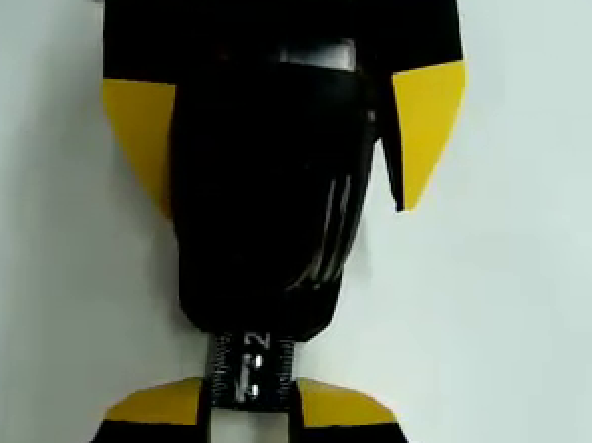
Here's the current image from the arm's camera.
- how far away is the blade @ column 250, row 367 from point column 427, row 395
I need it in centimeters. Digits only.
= 6.3
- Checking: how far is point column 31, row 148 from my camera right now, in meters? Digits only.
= 0.162
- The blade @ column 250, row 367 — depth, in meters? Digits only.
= 0.116
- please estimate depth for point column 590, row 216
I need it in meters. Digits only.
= 0.173
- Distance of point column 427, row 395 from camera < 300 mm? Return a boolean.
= True
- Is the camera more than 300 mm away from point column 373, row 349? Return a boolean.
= False
